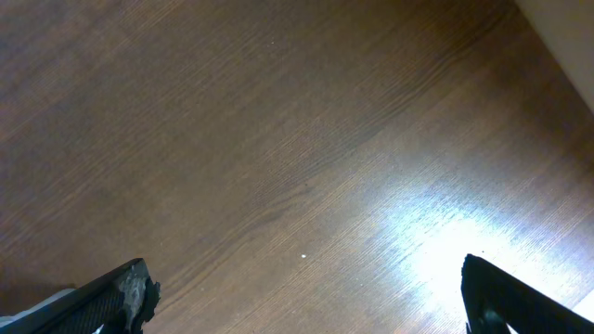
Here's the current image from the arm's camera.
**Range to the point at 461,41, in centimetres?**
39.7

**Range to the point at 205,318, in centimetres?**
37.2

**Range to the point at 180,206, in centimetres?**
36.6

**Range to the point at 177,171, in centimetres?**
36.4

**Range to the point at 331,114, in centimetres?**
38.2

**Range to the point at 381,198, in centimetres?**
39.1

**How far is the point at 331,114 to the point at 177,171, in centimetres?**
20.3

